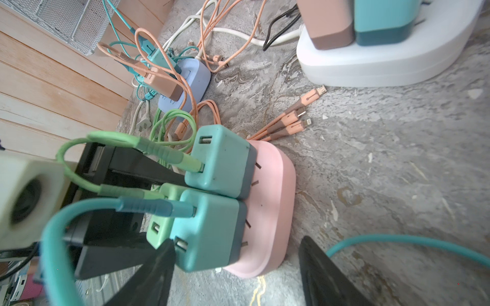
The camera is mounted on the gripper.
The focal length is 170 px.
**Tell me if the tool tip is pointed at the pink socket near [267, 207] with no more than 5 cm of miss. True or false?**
True

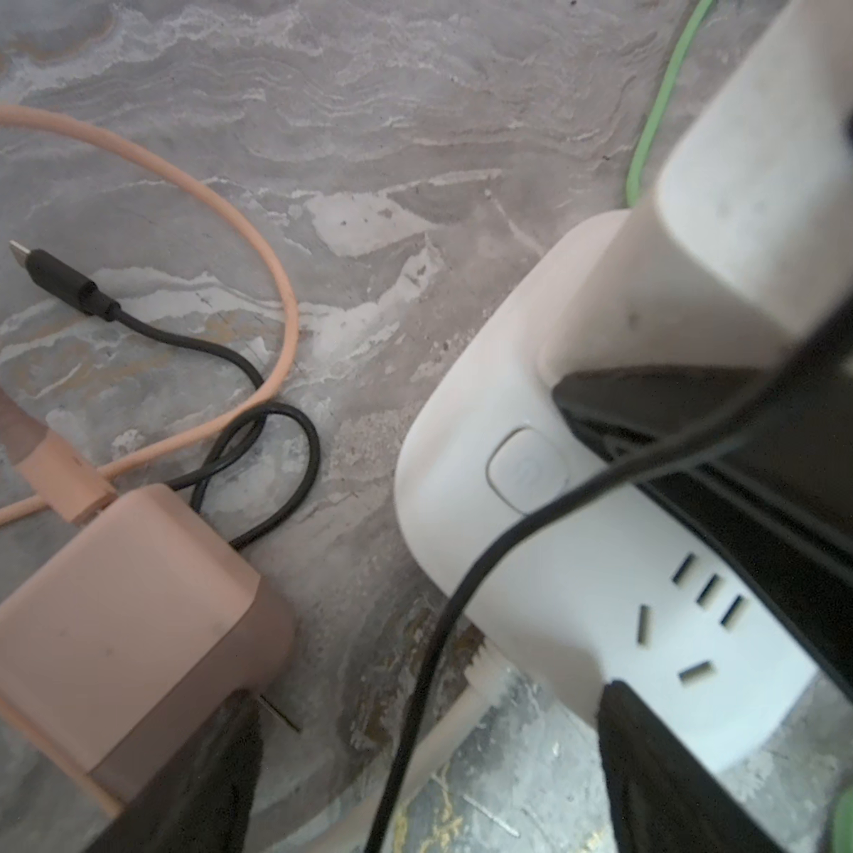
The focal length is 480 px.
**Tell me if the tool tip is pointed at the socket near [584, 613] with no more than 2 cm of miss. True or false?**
False

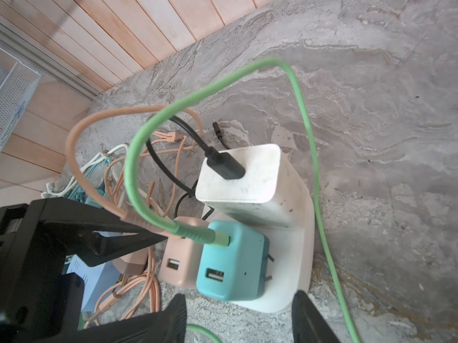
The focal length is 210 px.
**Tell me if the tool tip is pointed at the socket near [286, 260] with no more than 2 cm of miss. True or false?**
False

